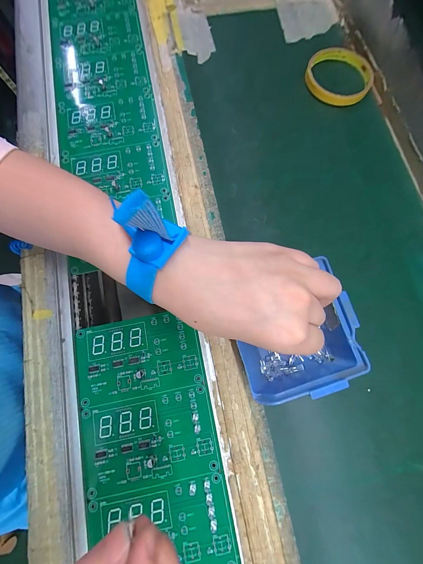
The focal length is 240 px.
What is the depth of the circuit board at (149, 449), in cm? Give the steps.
Endpoints: (86, 489), (217, 463)
Real size ≈ 12.7 cm
Apparent size = √((217 - 86)² + (489 - 463)²) = 134 px
Distance from the camera = focal length × real size / apparent size = 240 × 12.7 / 134 = 22.7 cm
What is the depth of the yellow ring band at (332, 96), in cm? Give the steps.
Endpoints: (304, 77), (374, 77)
Real size ≈ 9.0 cm
Apparent size = 374 - 304 = 70 px
Distance from the camera = focal length × real size / apparent size = 240 × 9.0 / 70 = 30.9 cm
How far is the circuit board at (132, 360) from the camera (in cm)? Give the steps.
Endpoints: (76, 363), (197, 346)
Real size ≈ 12.5 cm
Apparent size = √((197 - 76)² + (363 - 346)²) = 122 px
Distance from the camera = focal length × real size / apparent size = 240 × 12.5 / 122 = 24.6 cm
